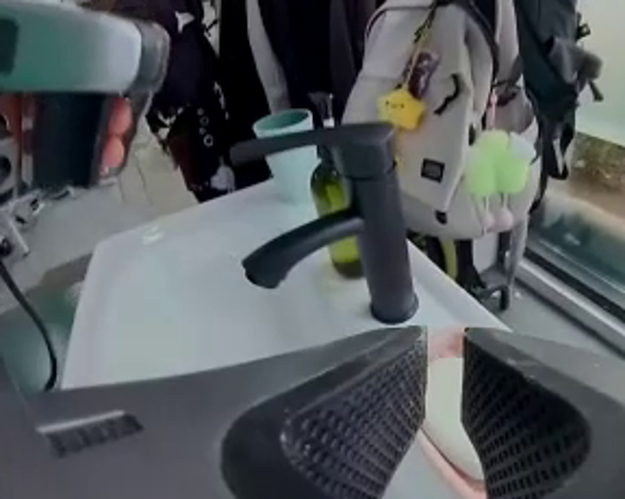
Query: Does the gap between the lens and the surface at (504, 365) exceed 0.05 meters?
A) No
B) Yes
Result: B) Yes
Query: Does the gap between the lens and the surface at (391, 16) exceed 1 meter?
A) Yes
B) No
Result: B) No
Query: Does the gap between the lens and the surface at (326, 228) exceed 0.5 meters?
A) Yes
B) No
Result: B) No
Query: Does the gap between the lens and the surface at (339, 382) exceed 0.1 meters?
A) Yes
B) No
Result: B) No
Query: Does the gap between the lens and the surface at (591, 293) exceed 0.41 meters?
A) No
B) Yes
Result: B) Yes
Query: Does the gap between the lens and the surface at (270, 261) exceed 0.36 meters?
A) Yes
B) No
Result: B) No
